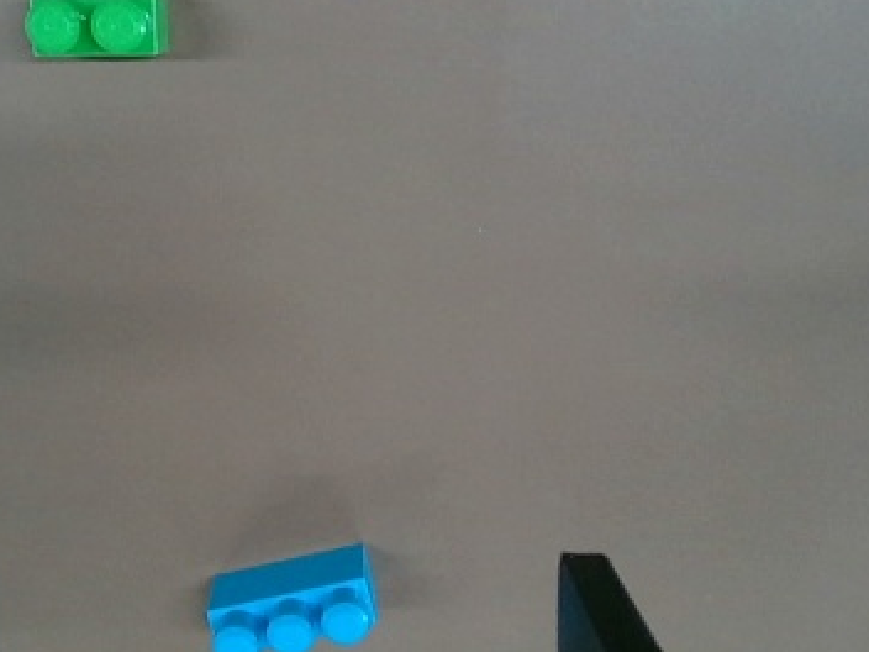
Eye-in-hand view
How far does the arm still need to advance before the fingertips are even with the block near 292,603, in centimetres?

36.8 centimetres

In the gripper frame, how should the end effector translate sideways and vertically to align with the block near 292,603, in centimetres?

left 1.8 centimetres / down 19.5 centimetres

